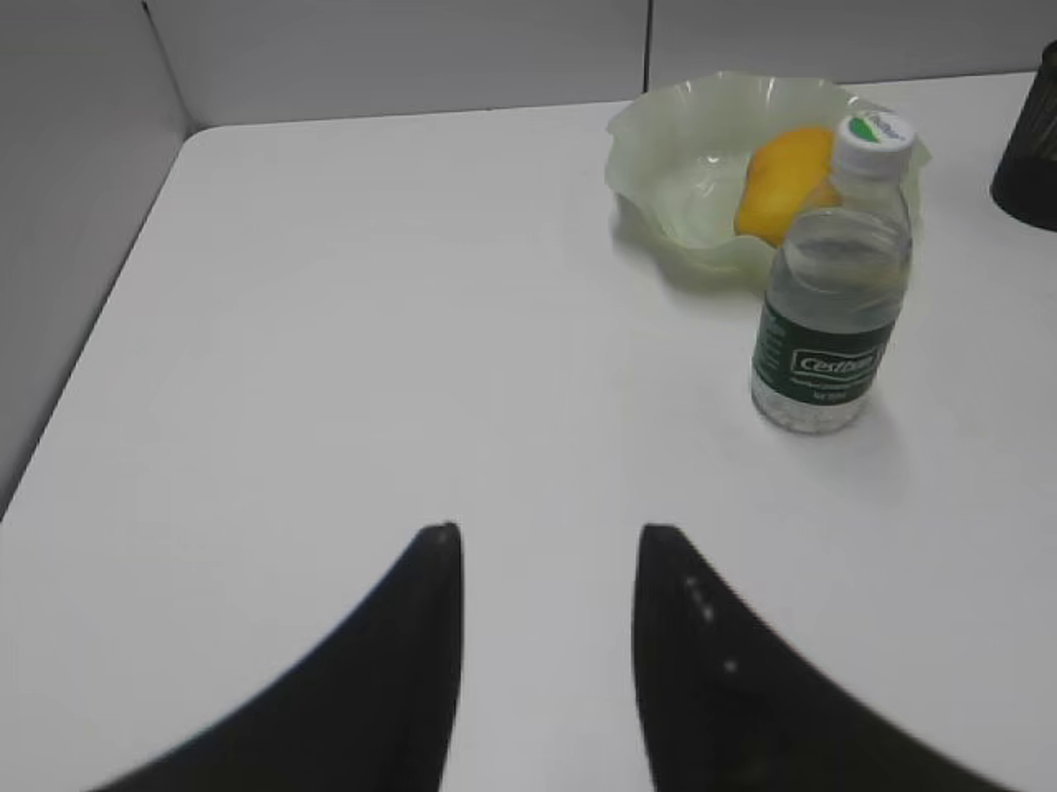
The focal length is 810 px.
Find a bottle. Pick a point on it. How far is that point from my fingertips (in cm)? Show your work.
Where the fingertips would meet: at (547, 605), depth ≈ 12.0 cm
Bottle: at (843, 259), depth ≈ 36.2 cm
Forward = object depth - fingertip depth = 36.2 - 12.0 = 24.2 cm
Right of the fingertips ≈ 13.7 cm
Down from the fingertips ≈ -8.3 cm
Straight-line distance = sqrt(forward^2 + right^2 + down^2) = sqrt(24.2^2 + 13.7^2 + (-8.3)^2) = 29.0 cm
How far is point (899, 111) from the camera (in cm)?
66.3
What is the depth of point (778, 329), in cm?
40.1
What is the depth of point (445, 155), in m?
0.652
